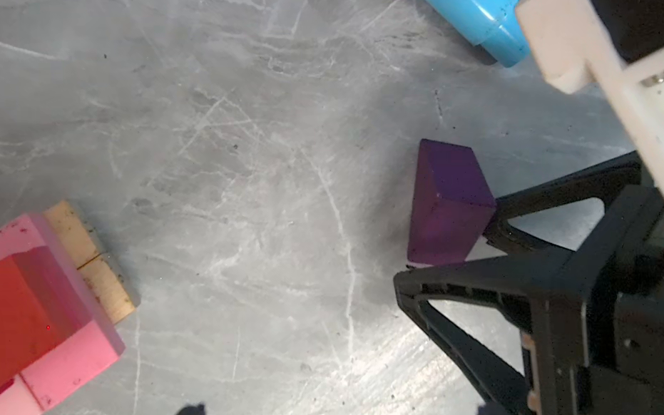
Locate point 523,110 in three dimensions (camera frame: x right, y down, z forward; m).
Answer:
(0.103, -0.050, 0.253)

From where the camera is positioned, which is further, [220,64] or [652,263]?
[220,64]

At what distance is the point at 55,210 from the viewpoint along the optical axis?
0.632 ft

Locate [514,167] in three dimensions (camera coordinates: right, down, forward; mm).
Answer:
(97, -21, 251)

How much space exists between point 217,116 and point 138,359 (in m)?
0.103

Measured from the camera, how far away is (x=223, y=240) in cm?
22.0

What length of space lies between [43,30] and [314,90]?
4.74 inches

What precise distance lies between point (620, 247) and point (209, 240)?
0.160 metres

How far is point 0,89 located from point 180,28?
78 millimetres

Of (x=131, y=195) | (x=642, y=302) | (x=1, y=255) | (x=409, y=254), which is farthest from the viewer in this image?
(x=409, y=254)

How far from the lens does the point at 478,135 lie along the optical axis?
24.7 cm

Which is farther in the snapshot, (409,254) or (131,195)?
(409,254)

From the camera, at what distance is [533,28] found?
0.132 meters

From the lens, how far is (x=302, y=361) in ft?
0.743

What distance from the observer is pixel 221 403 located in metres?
0.219

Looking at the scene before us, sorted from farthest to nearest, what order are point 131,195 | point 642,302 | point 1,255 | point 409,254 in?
point 409,254 > point 131,195 > point 1,255 > point 642,302

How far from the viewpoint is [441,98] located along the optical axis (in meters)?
0.243

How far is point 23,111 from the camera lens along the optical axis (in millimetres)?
203

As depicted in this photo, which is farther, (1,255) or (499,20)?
(499,20)

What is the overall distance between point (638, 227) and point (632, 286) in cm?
2.1

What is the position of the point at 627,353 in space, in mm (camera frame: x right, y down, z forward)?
(74, 34, 122)

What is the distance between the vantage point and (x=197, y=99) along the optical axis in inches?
8.58
